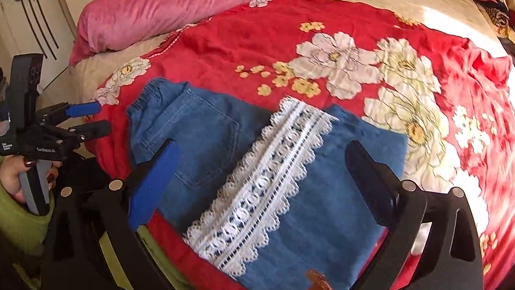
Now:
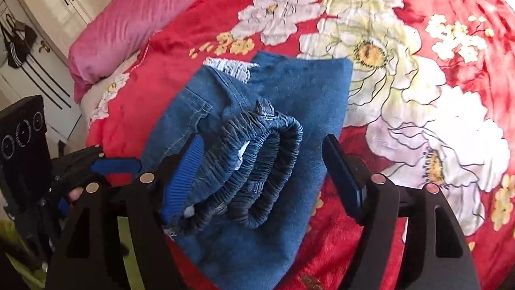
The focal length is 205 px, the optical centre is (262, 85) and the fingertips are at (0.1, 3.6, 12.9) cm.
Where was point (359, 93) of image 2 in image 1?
[408, 164]
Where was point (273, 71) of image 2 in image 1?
[351, 130]
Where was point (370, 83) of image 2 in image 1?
[415, 157]
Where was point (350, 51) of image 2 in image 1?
[403, 125]
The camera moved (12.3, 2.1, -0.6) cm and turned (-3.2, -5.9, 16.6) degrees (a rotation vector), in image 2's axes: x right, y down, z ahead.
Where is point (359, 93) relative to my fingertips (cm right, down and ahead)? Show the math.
In image 1: (408, 164)
Lens distortion: too large to triangulate
Depth ~ 17.8 cm
Right of the camera ~ 9.1 cm
Down from the camera ~ 0.8 cm
Offset = (right, down, depth) - fingertips = (9.1, 0.8, 17.8) - (0.1, 3.6, 12.9) = (9.0, -2.8, 4.9) cm
Between the fingers? no
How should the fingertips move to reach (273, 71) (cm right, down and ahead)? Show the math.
In image 1: (351, 130)
Lens distortion: too large to triangulate
Depth ~ 20.9 cm
Right of the camera = (x - centre x) * depth / focal length = (273 - 262) * 20.9 / 205 = 1.1 cm
Down from the camera = (y - centre y) * depth / focal length = (71 - 85) * 20.9 / 205 = -1.4 cm
Offset = (right, down, depth) - fingertips = (1.1, -1.4, 20.9) - (0.1, 3.6, 12.9) = (1.0, -5.0, 8.0) cm
Between the fingers? no
